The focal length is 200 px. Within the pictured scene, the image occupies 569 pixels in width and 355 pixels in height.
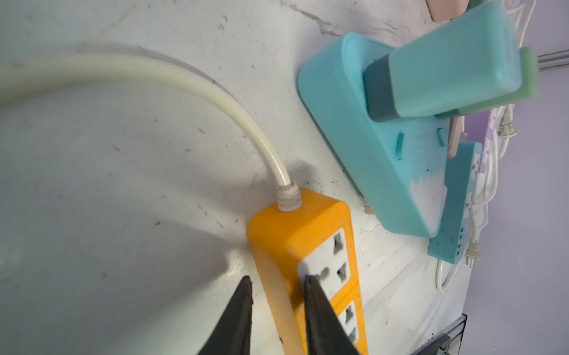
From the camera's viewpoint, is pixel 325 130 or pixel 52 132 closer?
pixel 52 132

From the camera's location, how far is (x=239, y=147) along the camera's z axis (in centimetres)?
10.0

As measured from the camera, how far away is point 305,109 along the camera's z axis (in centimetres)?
12.2

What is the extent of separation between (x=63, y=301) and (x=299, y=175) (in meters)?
0.111

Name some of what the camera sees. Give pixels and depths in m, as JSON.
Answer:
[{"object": "orange power strip", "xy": [307, 224], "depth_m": 0.094}]

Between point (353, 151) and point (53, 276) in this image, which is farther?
point (353, 151)

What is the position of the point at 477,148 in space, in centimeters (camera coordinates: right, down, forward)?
(26.2, -3.2, 26.7)

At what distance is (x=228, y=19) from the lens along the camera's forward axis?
0.291 ft

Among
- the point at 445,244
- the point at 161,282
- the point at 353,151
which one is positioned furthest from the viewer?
the point at 445,244

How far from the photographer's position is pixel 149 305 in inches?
3.36

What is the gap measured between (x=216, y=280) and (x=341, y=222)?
70 millimetres

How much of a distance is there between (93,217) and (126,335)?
49 millimetres

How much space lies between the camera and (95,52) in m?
0.066

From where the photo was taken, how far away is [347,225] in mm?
108

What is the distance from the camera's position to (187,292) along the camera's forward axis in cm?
9.4

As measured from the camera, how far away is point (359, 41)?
0.095m

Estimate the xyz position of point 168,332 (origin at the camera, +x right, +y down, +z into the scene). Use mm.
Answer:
(-52, 67, 91)
